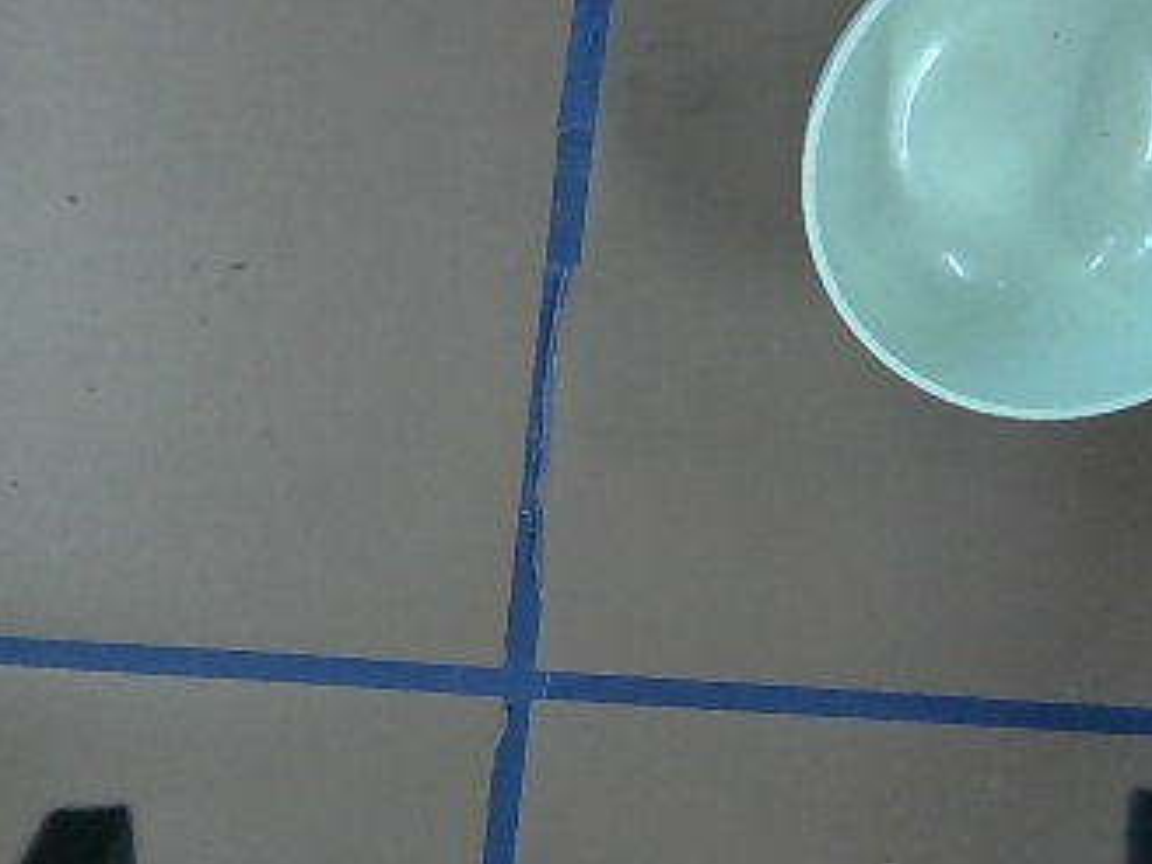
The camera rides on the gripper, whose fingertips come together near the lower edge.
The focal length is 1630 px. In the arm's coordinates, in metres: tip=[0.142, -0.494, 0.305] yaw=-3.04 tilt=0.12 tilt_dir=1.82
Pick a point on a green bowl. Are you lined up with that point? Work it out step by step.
Green bowl: pixel (1073, 134)
Going straight down, the gripper lands at: (524, 203)
Error right in the image ≈ 0.154 m
Error up in the image ≈ 0.018 m
Image right, in the arm's axes = (cos(yaw), sin(yaw)) = (cos(-3.04), sin(-3.04)) = (-0.995, -0.101)
Image up, in the arm's axes = (-sin(yaw), cos(yaw)) = (0.101, -0.995)
Move = error right × image right + error up × image up = 0.154 × (-0.995, -0.101) + 0.018 × (0.101, -0.995) = (-0.151, -0.033) m
Target = tip + move = (0.142, -0.494) + (-0.151, -0.033) = (-0.009, -0.527) m
Length of the move = √((-0.151)² + (-0.033)²) = 0.155 m
Lined up (within 0.02 m)? 0.155 ≥ 0.02, so no
